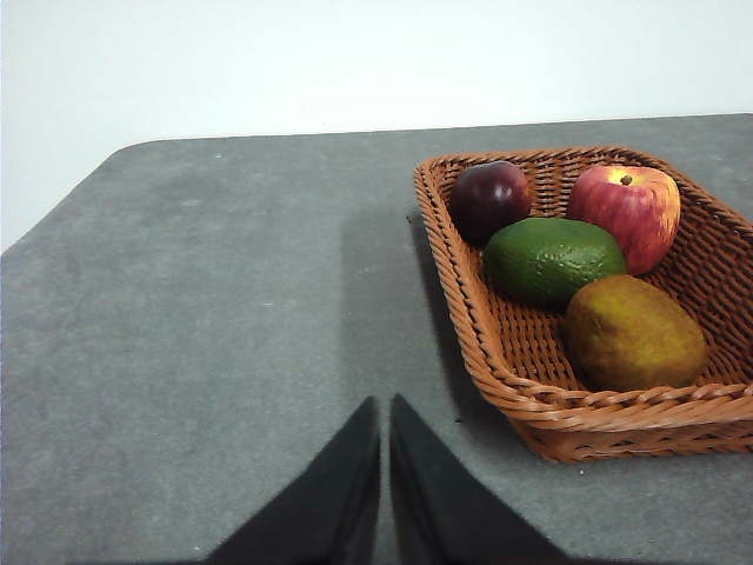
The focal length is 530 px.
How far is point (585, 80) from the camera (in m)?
0.687
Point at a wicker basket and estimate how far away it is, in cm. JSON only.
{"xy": [553, 389], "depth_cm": 21.0}
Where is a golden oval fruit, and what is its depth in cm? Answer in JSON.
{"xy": [633, 332], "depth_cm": 25.5}
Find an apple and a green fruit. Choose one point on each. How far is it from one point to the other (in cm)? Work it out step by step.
Apple: pixel (626, 211), depth ≈ 33.2 cm
Green fruit: pixel (553, 258), depth ≈ 31.0 cm
Offset in the image plane ≈ 6.0 cm
Depth offset = 33.2 - 31.0 = 2.2 cm
Distance = √(offset in the image plane² + depth offset²) = √(6.0² + 2.2²) = 6.4 cm
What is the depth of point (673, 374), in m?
0.245
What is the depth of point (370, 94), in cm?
67.4
